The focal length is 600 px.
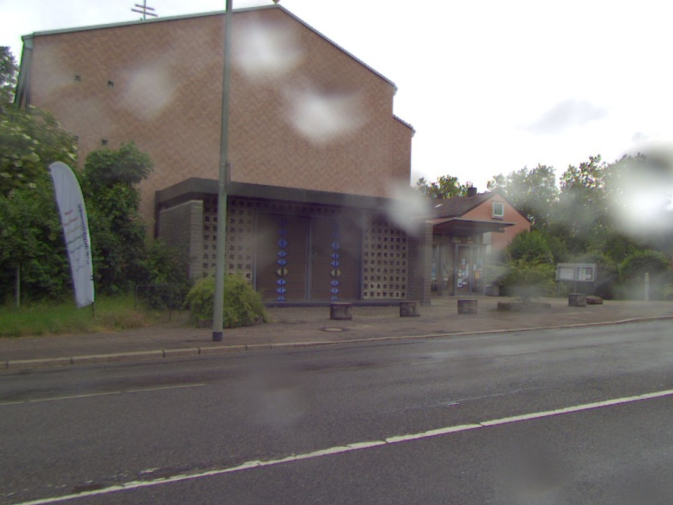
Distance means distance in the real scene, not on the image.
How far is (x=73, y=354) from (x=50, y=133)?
9526mm

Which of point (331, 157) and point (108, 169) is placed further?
point (331, 157)

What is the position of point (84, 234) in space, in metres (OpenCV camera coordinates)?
(-5.55, -0.37, 13.57)

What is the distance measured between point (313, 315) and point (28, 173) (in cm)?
860

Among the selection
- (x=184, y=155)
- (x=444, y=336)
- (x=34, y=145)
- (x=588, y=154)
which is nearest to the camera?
(x=444, y=336)

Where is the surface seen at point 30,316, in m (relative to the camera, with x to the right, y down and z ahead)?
(-6.34, 1.28, 12.82)

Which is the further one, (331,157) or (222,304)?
(331,157)

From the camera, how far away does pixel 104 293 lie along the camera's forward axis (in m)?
15.8

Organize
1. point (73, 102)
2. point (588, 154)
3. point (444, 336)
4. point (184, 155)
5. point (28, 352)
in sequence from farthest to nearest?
point (588, 154)
point (184, 155)
point (73, 102)
point (444, 336)
point (28, 352)

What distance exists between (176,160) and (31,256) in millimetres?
9580

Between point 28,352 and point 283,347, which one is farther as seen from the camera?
point 283,347

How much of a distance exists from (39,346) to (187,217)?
875 cm

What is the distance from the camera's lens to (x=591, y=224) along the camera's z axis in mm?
54272

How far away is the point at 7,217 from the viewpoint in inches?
578

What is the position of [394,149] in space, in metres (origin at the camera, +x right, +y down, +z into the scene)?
(3.12, -5.30, 31.78)

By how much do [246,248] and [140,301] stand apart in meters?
4.55

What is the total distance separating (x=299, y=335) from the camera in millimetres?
12275

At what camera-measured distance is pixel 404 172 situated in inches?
1262

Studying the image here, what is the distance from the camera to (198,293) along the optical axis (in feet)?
47.2

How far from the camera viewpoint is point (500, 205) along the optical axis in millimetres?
56762

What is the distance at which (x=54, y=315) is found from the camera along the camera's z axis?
42.7ft

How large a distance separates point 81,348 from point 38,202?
6372 mm

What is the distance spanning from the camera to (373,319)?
14858 millimetres
